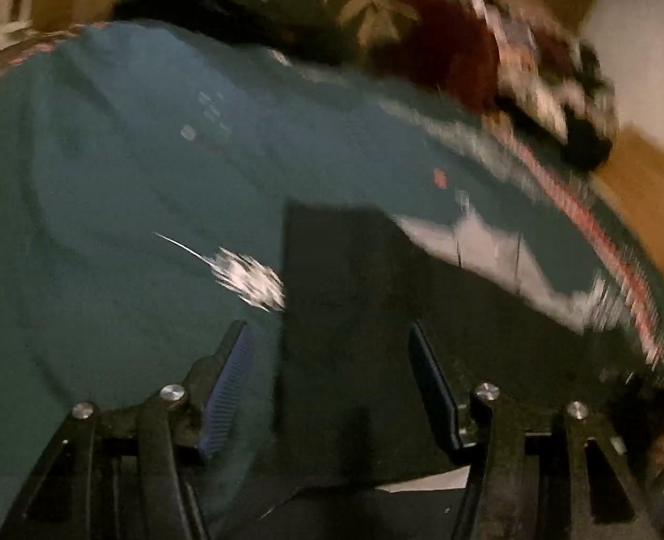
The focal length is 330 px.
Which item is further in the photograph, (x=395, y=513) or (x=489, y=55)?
(x=489, y=55)

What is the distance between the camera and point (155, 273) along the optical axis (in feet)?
0.640

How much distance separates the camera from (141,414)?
0.223 feet

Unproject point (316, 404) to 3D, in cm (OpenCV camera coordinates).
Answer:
(-0.9, 8.1, 18.4)

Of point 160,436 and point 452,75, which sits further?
point 452,75

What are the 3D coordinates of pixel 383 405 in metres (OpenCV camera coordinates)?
(0.034, 0.089, 0.200)

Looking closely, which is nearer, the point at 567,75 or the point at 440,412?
the point at 440,412

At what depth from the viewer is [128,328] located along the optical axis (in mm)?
164

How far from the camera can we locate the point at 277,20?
0.597m

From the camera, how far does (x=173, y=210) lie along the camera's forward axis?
236mm

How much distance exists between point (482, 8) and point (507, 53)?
31.7cm

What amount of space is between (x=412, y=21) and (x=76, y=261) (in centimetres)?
107.3

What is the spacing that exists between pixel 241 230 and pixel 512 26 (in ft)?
6.490

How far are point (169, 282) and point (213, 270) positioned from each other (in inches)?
1.35

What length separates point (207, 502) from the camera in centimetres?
12.3

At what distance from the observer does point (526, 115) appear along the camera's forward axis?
1.267 meters

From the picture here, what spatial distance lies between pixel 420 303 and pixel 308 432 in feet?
0.517

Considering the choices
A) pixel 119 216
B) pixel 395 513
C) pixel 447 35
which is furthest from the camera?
pixel 447 35

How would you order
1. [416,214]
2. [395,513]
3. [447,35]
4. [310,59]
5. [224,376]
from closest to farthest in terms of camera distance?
[224,376]
[395,513]
[416,214]
[310,59]
[447,35]

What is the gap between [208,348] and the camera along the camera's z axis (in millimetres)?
182

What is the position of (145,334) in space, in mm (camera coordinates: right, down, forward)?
(-110, 39, 167)

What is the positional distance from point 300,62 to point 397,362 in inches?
29.67

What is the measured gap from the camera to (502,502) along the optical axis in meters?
0.046
